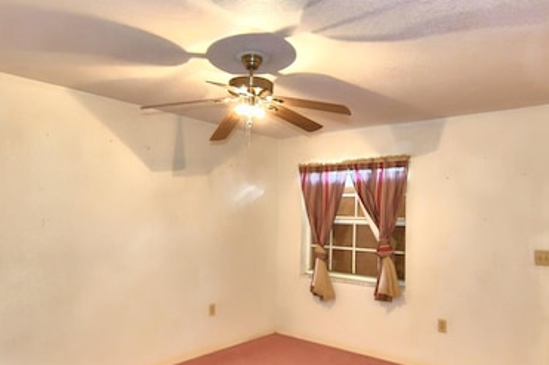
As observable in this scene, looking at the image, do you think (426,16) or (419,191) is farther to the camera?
(419,191)

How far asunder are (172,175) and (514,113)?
3025mm

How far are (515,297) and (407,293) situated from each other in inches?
36.1

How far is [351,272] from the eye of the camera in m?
4.41

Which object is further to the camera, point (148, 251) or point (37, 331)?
point (148, 251)

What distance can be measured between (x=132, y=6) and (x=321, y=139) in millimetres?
2974

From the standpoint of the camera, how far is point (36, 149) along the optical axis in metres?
3.09

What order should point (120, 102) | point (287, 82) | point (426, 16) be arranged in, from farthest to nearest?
1. point (120, 102)
2. point (287, 82)
3. point (426, 16)

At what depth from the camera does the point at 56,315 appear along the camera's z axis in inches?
123

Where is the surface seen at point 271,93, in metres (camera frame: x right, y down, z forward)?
(-0.01, -0.48, 2.32)

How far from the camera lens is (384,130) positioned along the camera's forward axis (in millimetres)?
4162

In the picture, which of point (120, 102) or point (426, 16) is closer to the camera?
point (426, 16)

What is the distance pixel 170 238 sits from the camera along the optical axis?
3.90 metres

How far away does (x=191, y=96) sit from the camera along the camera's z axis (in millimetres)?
3366

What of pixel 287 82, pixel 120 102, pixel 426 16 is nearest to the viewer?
pixel 426 16

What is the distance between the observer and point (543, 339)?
10.4ft

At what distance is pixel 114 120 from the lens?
3.53 meters

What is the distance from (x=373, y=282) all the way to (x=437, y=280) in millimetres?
669

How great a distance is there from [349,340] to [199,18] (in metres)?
3.49

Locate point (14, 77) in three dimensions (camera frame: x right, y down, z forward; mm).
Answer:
(-1798, -722, 2996)

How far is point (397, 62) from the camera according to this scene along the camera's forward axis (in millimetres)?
2526

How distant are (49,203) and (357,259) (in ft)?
9.55

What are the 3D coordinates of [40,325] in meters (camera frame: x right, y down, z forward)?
(-1.68, 1.04, 3.04)
